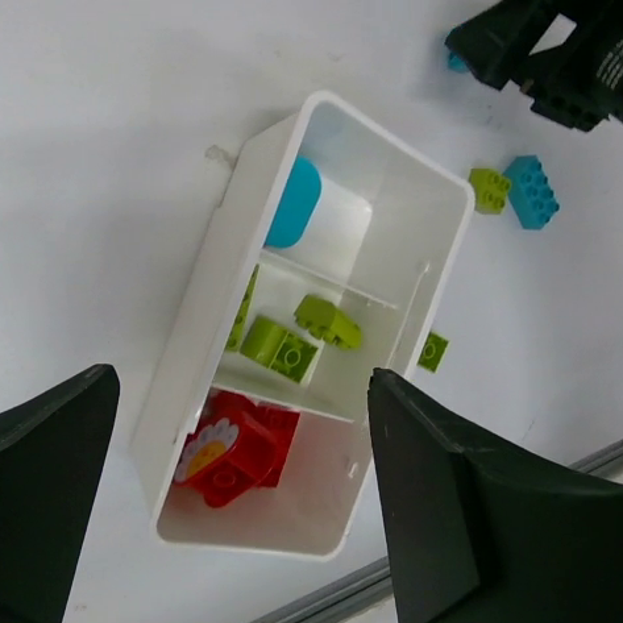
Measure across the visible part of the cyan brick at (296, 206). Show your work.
Actual size ≈ 6.1 cm
Endpoints: (281, 248), (313, 163)
Apparent size = sqrt((313 - 281)^2 + (248 - 163)^2) = 91 px
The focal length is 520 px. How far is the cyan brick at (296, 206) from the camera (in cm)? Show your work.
Distance = focal length * actual size / apparent size = 520 * 6.1 / 91 = 34.9 cm
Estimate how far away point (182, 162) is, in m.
0.343
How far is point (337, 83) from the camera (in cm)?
38.3
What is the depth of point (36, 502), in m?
0.099
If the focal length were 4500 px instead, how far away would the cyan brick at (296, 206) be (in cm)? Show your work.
Distance = focal length * actual size / apparent size = 4500 * 6.1 / 91 = 301.6 cm
